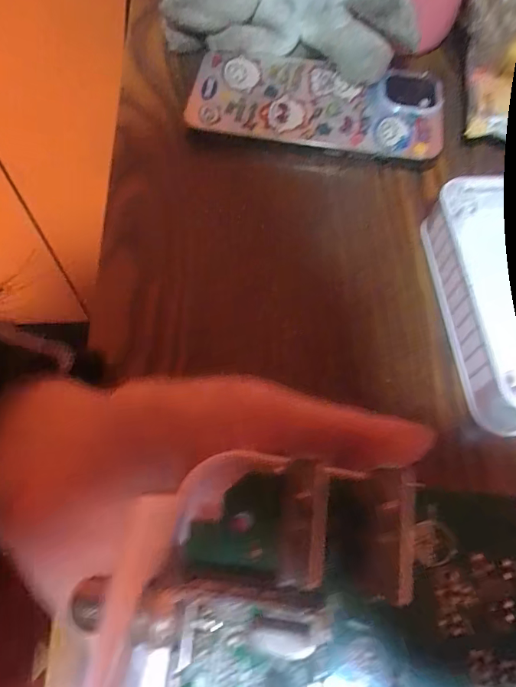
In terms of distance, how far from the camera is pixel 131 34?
322 mm

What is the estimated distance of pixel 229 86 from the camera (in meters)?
0.268

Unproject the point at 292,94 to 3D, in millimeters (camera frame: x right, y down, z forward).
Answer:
(19, -141, 264)

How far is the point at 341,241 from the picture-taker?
233 millimetres

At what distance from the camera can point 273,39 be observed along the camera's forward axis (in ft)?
0.892

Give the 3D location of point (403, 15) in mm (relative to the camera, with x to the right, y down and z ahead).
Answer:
(78, -176, 249)

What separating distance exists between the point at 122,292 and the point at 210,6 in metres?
0.167

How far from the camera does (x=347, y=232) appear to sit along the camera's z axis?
0.236 m

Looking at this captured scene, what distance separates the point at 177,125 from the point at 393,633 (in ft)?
0.844

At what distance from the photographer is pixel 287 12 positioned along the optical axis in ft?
0.872

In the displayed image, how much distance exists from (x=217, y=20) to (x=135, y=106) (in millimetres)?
66

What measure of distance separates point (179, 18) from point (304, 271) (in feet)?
0.563

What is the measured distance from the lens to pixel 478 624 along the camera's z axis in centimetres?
7.5

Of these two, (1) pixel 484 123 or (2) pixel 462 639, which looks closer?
(2) pixel 462 639

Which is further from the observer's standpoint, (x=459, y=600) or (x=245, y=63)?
(x=245, y=63)

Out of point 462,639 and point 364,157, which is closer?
point 462,639

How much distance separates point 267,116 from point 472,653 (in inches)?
10.04

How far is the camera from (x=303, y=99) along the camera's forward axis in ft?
0.862

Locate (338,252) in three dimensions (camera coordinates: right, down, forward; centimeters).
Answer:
(4.0, -4.5, 23.0)

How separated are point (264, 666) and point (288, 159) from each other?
23.4 cm

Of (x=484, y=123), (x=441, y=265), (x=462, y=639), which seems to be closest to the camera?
(x=462, y=639)

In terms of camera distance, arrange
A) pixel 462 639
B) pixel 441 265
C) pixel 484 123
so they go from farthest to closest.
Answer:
pixel 484 123 > pixel 441 265 > pixel 462 639

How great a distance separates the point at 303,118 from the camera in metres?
0.258
